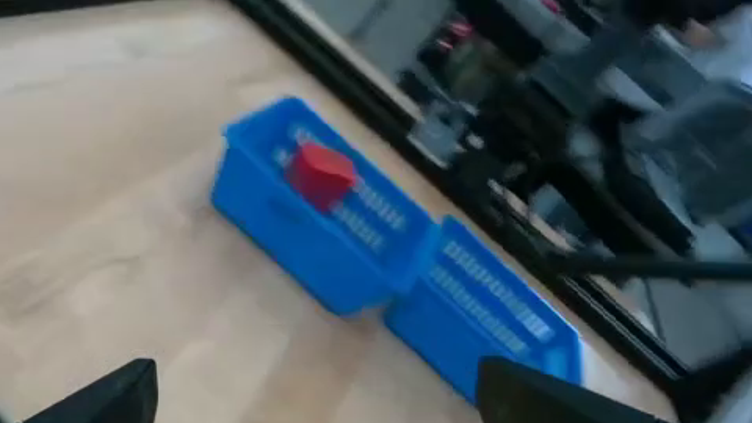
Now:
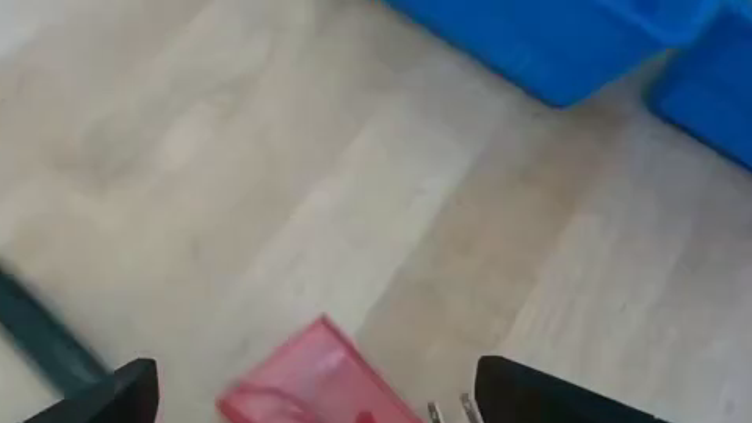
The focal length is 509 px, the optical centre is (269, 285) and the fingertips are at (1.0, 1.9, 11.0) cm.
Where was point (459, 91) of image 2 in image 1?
[279, 294]
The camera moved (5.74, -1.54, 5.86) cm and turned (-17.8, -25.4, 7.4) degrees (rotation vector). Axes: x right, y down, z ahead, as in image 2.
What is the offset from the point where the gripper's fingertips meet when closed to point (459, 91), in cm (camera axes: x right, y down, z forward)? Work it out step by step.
Match in image 1: (279, 294)
Lens distortion: small
Corrected for the turn = (279, 294) rotated by (17.8, 25.4, -7.4) degrees = (521, 102)
Parallax in x = 521 - 459 = 62 px
Pixels from centre = 521 - 269 = 252 px
Depth = (focal length * move right - pixels from centre * move ahead) / parallax = (509 * 5.74 - 252 * 5.86) / 62 = (2921.66 - 1476.72) / 62 = 1444.94 / 62 = 23.3 cm
Right of the camera: about 8.8 cm
Down from the camera: about -8.9 cm
Offset = (right, down, depth) - fingertips = (8.8, -8.9, 23.3) - (1.0, 1.9, 11.0) = (7.8, -10.8, 12.3) cm
Would the fingertips close on that exact spot? no
